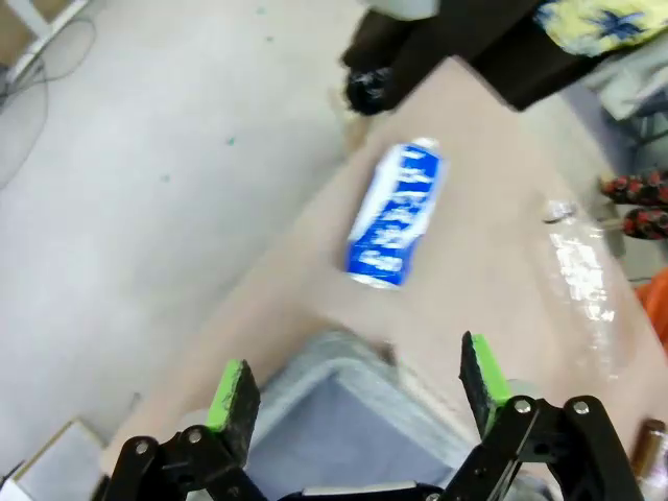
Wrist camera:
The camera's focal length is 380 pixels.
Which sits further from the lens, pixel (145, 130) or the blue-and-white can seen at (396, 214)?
pixel (145, 130)

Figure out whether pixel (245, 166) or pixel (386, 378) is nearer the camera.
pixel (386, 378)

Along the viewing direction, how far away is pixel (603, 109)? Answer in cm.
146.8 centimeters

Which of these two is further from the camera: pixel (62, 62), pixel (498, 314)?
pixel (62, 62)

